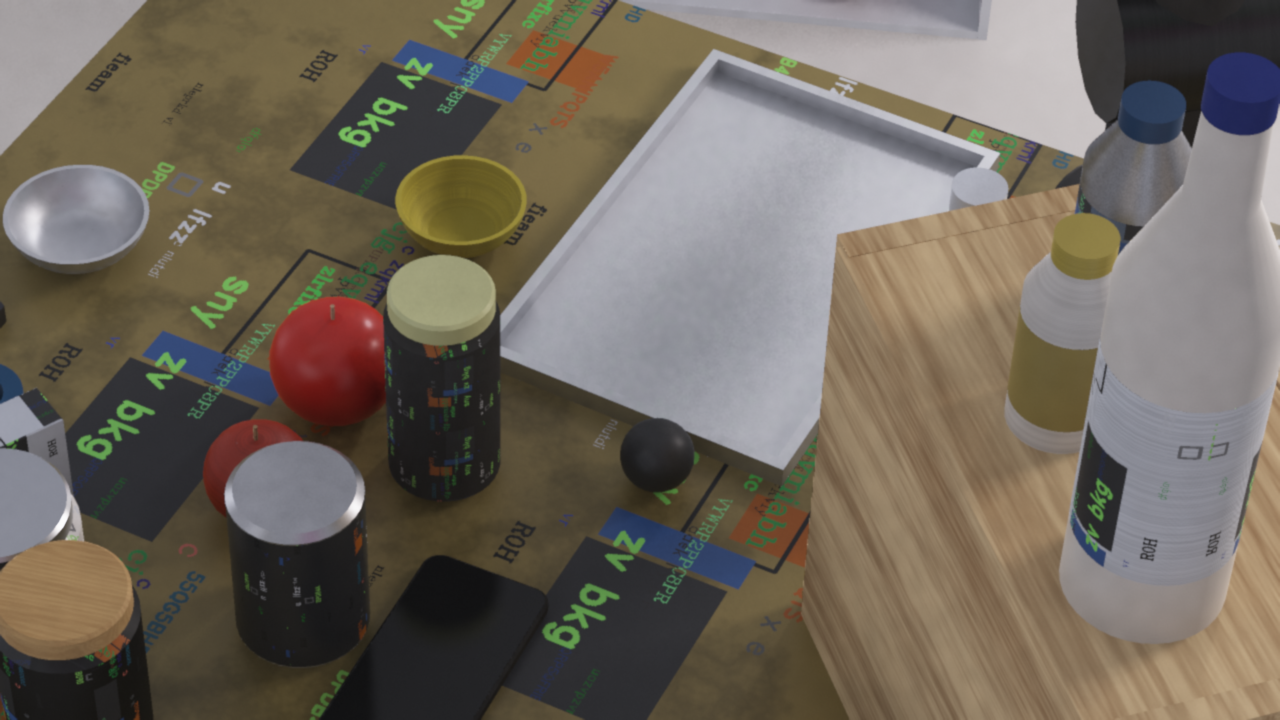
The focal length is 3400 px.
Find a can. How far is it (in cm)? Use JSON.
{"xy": [298, 553], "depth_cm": 178.5}
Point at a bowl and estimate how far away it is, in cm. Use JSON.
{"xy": [76, 218], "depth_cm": 209.5}
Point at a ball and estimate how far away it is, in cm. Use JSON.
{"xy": [657, 455], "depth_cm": 192.5}
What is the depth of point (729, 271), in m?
2.080
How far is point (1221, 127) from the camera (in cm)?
133.3
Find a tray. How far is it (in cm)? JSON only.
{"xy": [724, 261], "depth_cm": 208.6}
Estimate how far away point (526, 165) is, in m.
2.146
